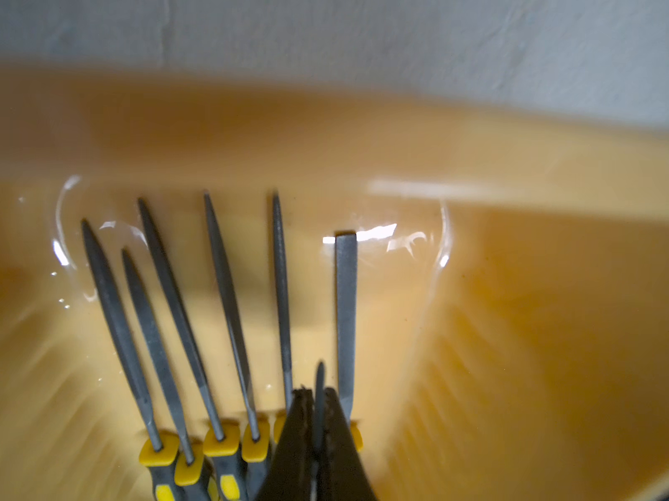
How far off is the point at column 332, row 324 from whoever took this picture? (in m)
Maybe 0.114 meters.

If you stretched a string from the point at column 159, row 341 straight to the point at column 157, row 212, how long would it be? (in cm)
Roughly 5.1 centimeters.

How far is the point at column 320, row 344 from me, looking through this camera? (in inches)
Its depth is about 4.7 inches.

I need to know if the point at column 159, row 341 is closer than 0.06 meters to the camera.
No.

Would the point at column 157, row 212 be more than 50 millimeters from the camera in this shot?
Yes.

